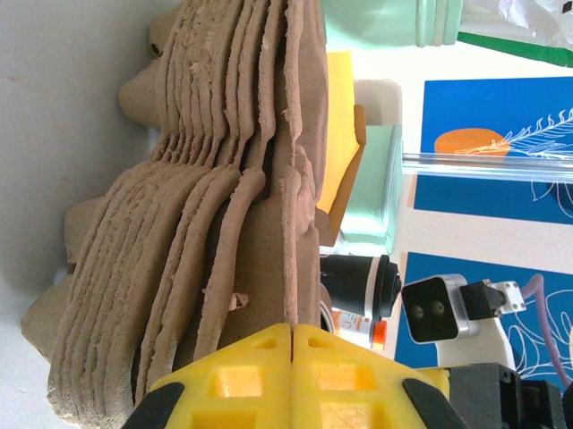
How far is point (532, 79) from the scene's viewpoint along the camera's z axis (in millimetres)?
601

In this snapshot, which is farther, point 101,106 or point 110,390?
point 101,106

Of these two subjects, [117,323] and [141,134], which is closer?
[117,323]

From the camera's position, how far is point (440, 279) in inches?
8.96

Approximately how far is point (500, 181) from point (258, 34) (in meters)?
0.882

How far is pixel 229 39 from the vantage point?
0.123m

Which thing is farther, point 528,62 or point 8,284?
point 528,62

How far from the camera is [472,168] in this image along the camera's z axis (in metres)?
0.842

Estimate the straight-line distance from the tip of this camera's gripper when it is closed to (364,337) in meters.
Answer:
0.563

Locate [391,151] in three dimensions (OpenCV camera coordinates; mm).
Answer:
(195, -117, 654)

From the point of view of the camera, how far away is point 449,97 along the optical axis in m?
0.685

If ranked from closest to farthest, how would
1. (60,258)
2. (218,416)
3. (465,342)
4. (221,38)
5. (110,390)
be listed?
(218,416), (110,390), (221,38), (60,258), (465,342)

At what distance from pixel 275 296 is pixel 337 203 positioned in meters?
0.353

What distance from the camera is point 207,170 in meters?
0.122

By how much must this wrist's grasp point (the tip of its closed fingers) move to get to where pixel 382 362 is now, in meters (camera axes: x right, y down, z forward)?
(0.018, -0.005, -0.023)

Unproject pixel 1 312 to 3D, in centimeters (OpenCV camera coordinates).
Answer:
(-10.9, 3.8, 13.3)

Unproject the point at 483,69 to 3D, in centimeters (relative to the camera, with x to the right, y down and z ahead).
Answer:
(34.1, -25.2, 60.6)

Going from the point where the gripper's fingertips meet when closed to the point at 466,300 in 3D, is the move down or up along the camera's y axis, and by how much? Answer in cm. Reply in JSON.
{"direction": "down", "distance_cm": 2.1}

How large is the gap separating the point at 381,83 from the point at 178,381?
72.2 cm

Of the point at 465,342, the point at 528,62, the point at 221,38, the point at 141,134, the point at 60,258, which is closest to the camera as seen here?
the point at 221,38

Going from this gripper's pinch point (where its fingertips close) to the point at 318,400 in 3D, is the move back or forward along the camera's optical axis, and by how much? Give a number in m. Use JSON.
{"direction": "back", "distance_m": 0.035}

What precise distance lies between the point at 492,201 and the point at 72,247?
0.886 m

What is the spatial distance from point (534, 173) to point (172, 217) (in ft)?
3.013

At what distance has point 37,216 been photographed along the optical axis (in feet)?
0.466

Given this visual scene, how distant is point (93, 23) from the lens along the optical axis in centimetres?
15.6

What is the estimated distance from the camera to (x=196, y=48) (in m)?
0.127

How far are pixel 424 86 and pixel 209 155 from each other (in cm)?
66.0
